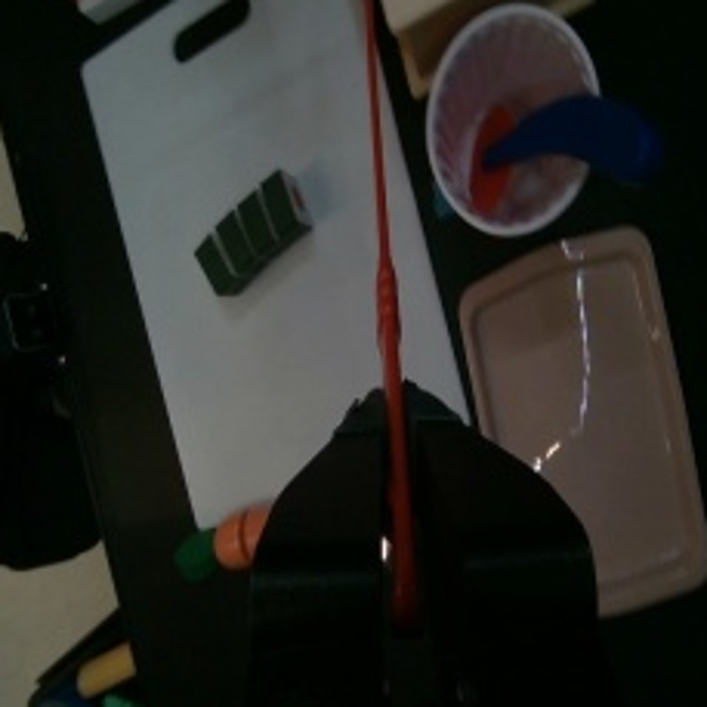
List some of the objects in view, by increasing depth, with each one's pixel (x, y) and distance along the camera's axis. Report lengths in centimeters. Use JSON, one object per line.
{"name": "blue plastic utensil", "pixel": [603, 134], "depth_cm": 25.6}
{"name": "white plastic cup", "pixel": [517, 57], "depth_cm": 31.7}
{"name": "orange toy carrot", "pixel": [236, 538], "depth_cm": 41.4}

